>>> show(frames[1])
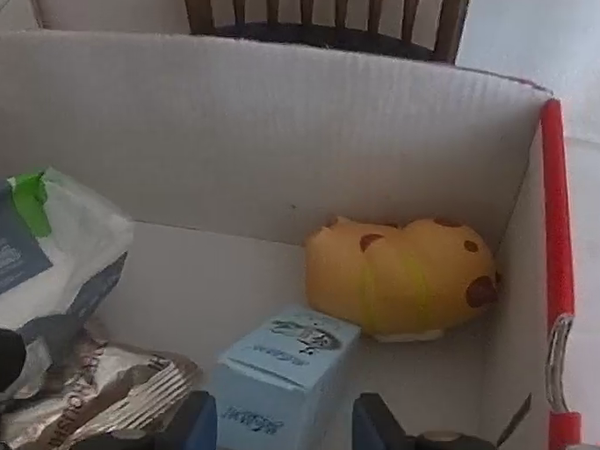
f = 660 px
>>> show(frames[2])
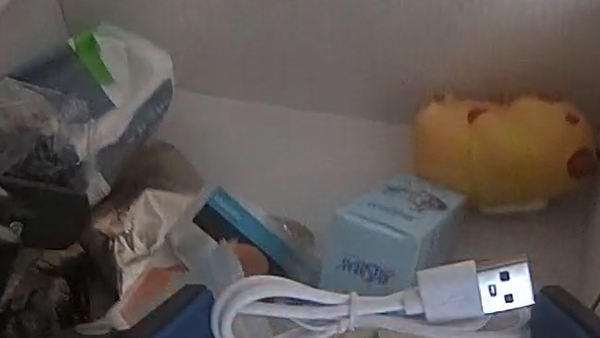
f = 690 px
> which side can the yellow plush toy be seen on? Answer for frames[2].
right
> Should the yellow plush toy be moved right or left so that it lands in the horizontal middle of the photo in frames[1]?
left
